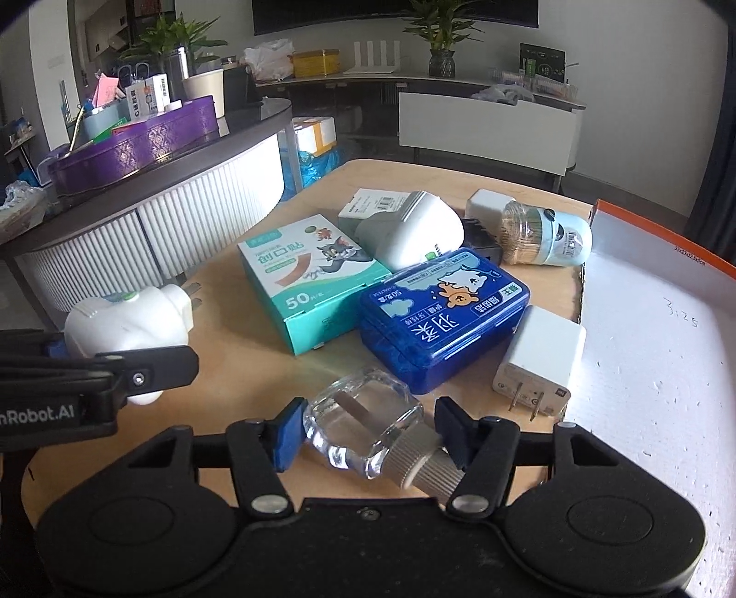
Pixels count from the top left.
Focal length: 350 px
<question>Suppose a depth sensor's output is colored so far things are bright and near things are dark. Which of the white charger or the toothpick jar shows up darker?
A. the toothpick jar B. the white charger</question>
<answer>B</answer>
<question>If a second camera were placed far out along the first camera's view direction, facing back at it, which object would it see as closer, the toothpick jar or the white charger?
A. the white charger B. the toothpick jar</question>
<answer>B</answer>
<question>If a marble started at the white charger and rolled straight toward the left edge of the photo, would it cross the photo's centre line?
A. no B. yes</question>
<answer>B</answer>
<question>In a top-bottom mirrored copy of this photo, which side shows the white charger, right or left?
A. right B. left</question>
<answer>A</answer>
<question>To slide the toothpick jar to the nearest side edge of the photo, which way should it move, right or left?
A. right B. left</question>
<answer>A</answer>
